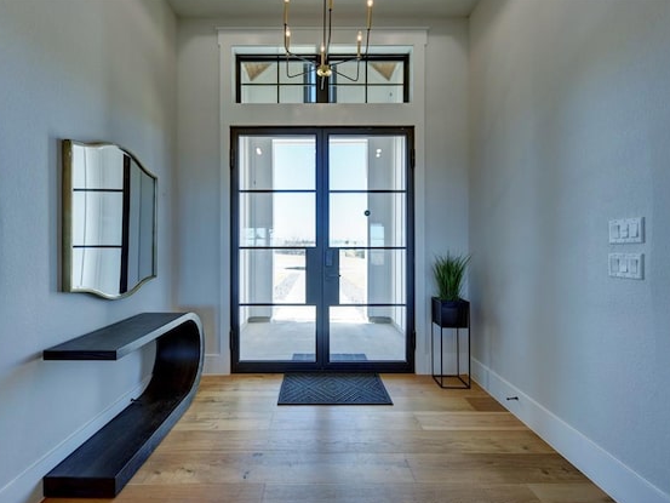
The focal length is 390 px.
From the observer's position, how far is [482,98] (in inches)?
138

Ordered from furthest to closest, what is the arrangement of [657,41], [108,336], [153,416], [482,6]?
[482,6]
[153,416]
[108,336]
[657,41]

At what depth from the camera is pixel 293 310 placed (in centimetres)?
389

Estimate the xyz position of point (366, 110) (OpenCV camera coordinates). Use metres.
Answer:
(0.31, -1.38, 3.80)

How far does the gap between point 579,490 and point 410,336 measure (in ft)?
6.47

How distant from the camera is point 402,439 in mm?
2521

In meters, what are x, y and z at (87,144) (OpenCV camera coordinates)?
(-1.45, -0.63, 2.27)

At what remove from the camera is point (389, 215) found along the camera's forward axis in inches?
153

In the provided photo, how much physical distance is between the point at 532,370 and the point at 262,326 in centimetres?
243

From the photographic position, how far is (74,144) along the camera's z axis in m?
2.14

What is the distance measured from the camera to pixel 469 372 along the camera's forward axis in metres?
3.55

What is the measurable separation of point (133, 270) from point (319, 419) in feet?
5.70

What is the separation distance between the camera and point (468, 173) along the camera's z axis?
383cm

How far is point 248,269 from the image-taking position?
3866mm

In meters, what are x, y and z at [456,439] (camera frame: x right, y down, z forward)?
(0.80, 1.24, 2.53)

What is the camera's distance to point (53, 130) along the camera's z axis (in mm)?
2052

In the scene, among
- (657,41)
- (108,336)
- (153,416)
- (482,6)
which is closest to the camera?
(657,41)

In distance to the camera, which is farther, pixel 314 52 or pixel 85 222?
pixel 314 52

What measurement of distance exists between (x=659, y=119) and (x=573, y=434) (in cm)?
174

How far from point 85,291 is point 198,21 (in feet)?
9.63

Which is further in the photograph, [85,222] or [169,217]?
[169,217]

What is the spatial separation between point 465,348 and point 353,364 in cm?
113

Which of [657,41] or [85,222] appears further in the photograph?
[85,222]
